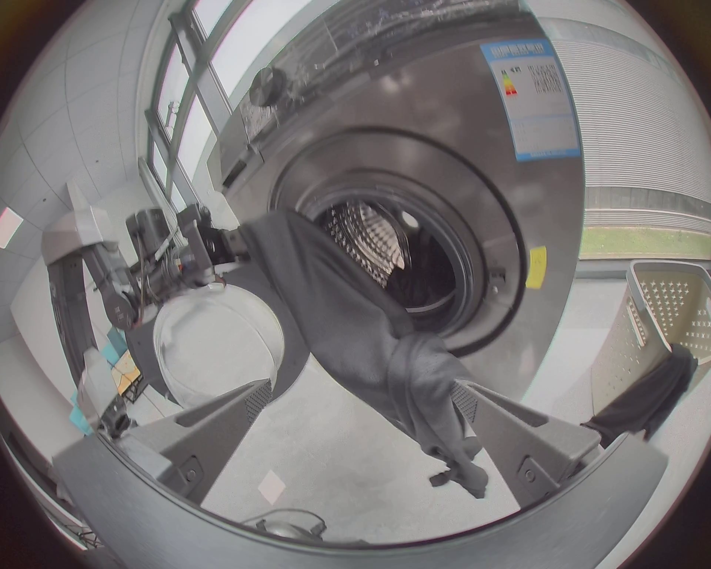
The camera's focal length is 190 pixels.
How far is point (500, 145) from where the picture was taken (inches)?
4.8 in or so.
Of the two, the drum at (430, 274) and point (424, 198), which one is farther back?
The drum at (430, 274) is the farther one.
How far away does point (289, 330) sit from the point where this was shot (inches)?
17.3 in from the camera.
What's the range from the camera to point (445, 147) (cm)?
Point (445, 147) sits about 15.0 cm away.
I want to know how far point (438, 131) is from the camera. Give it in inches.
I'd say 5.6 in.
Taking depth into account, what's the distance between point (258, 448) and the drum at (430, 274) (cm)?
Estimated: 91.3 cm.
